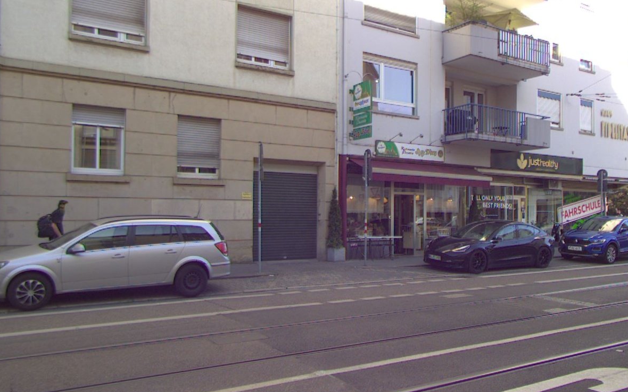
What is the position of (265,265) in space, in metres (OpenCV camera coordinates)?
(-1.26, 1.77, 14.11)

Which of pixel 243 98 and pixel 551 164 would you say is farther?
pixel 551 164

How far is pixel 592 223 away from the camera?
19.0 m

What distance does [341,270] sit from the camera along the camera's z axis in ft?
43.7

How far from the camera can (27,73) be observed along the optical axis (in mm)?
12724

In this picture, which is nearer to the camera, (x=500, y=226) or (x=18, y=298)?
(x=18, y=298)

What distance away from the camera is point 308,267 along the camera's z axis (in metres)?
13.9

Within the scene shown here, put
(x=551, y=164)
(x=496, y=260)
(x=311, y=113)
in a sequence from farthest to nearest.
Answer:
(x=551, y=164) > (x=311, y=113) > (x=496, y=260)

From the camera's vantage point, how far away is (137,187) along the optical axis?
45.3 ft

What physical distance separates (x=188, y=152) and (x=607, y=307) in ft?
35.8

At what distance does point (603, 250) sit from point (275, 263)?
436 inches

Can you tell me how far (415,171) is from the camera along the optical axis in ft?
56.3

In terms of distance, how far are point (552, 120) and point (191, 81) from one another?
15900mm

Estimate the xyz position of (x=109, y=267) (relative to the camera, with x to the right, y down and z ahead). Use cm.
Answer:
(-366, 125, 980)

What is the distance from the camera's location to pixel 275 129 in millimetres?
15676

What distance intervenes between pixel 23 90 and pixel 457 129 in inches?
549

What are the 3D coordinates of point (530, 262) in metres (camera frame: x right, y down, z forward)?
(6.79, 2.00, 15.87)

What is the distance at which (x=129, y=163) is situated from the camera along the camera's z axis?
45.2 feet

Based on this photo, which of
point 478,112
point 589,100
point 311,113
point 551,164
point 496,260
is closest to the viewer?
point 496,260

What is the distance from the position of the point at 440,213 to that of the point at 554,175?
6.20 m

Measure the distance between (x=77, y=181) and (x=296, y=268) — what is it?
222 inches

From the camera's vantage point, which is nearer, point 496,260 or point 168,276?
point 168,276

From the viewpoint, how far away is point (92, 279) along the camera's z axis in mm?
9664
